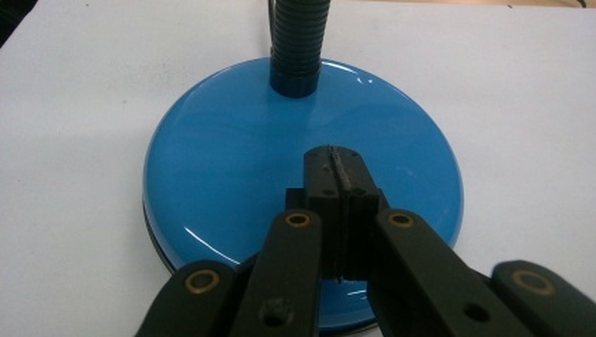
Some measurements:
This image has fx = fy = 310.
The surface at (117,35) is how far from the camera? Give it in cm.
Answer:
20.4 centimetres
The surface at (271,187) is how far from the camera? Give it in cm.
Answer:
11.5 centimetres
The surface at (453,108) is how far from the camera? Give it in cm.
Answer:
19.2 centimetres
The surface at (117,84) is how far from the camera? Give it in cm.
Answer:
17.5 centimetres
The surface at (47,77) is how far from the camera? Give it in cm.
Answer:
17.3 centimetres
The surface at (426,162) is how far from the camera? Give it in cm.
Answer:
13.1 centimetres
